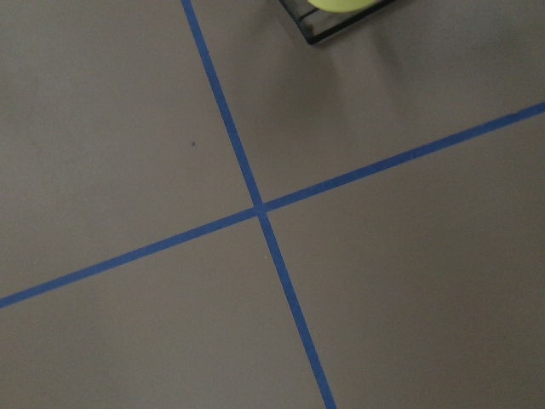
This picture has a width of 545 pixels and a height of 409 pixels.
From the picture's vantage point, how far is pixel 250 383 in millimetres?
398

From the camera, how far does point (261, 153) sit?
0.403 meters

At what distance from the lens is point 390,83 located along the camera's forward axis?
391mm

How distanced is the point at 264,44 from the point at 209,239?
208mm

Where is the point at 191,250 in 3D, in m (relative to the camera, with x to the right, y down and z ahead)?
(-0.084, 0.046, 0.408)

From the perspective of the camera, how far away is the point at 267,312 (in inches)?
15.68

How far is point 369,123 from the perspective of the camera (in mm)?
392

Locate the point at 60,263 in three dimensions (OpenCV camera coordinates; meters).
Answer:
(-0.228, 0.062, 0.424)

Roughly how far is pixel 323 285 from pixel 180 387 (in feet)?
0.595

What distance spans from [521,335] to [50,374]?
479mm

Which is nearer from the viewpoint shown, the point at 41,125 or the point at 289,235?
the point at 289,235

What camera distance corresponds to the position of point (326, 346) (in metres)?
0.391

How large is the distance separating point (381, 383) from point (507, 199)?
21.4 cm

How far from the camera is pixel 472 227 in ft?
1.243

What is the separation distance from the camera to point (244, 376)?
399mm

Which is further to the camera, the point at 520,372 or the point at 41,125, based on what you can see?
the point at 41,125

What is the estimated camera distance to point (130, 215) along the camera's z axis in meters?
0.417

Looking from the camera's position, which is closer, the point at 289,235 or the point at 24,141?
the point at 289,235

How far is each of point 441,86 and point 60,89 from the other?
398 millimetres

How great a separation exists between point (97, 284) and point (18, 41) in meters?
0.284

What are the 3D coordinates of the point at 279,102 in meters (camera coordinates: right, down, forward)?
(0.007, -0.105, 0.402)
